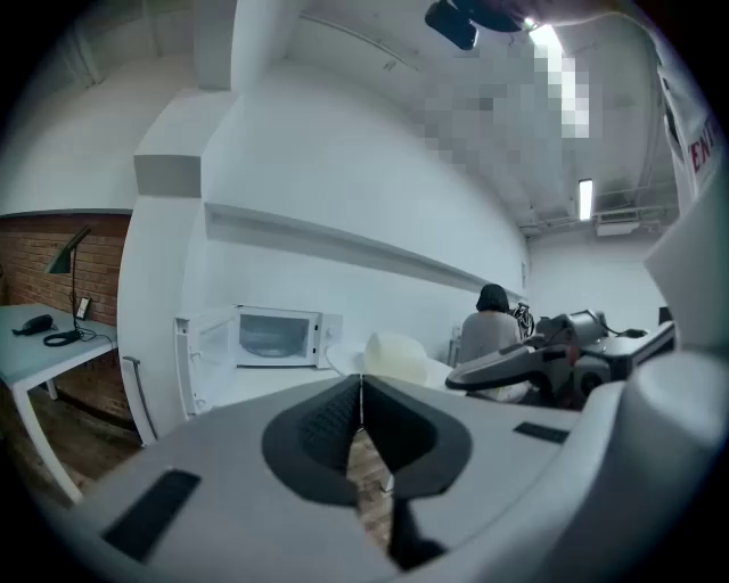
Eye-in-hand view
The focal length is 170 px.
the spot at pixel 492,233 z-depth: 81.6 inches
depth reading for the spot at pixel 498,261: 84.1 inches
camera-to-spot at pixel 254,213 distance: 30.4 inches
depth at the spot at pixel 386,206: 44.2 inches
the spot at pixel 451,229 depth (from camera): 59.4 inches
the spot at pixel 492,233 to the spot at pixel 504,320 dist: 67.3 inches
